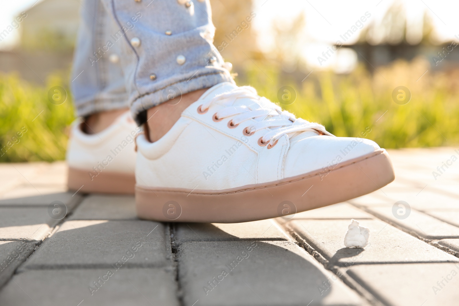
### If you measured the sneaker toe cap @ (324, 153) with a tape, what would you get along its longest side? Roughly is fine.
It's about 9 centimetres long.

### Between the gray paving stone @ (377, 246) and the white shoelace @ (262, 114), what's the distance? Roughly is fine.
Around 17 centimetres, point to point.

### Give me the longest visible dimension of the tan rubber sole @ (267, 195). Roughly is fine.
I'd guess 25 centimetres.

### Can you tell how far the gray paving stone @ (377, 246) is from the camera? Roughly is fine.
Close to 53 centimetres.

